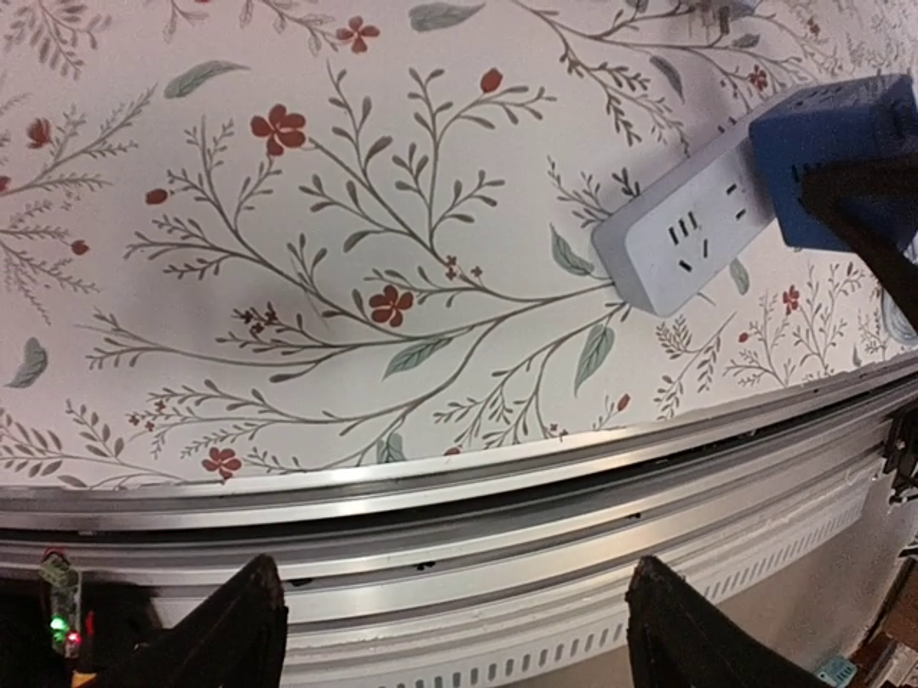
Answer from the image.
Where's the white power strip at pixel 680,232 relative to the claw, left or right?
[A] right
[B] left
[A] right

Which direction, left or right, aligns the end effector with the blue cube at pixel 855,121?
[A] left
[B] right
[B] right

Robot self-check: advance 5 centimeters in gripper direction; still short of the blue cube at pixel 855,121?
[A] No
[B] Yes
[B] Yes

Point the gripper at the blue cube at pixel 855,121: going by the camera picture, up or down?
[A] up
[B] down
[A] up

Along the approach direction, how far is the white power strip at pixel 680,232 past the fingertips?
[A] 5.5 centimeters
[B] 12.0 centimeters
[B] 12.0 centimeters

